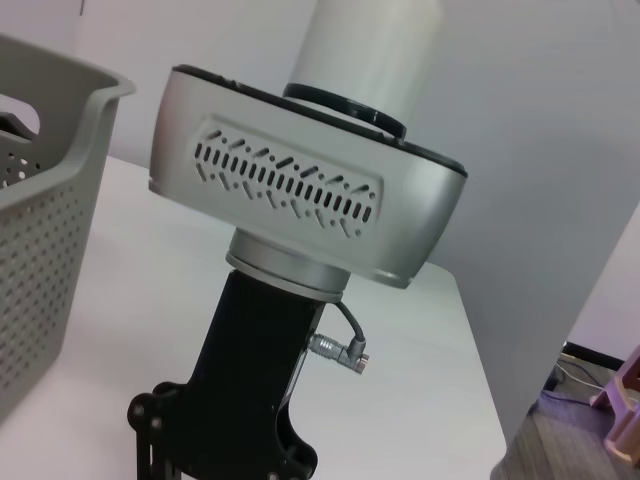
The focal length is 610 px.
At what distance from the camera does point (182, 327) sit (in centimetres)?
49.6

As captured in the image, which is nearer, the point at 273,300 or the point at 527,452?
the point at 273,300

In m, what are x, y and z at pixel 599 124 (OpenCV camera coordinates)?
(0.367, -0.153, 0.787)

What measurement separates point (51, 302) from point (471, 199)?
623mm

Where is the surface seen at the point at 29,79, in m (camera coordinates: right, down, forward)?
(-0.179, -0.104, 0.388)

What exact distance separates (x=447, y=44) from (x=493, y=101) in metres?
0.095

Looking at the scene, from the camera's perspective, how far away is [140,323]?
1.585 feet

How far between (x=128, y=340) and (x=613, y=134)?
65.4 cm

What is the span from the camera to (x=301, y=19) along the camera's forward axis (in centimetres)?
80.2

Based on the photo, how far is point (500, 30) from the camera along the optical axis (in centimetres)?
77.3

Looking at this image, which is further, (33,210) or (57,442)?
(57,442)

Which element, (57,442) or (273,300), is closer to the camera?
(273,300)

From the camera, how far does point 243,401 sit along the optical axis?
0.243m

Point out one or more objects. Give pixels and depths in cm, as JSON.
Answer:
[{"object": "plain pale wall", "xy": [540, 111], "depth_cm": 79.4}]

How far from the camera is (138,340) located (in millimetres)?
461

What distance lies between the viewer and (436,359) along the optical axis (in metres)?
0.584

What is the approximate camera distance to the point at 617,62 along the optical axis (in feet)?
2.496

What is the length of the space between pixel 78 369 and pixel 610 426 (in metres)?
2.097
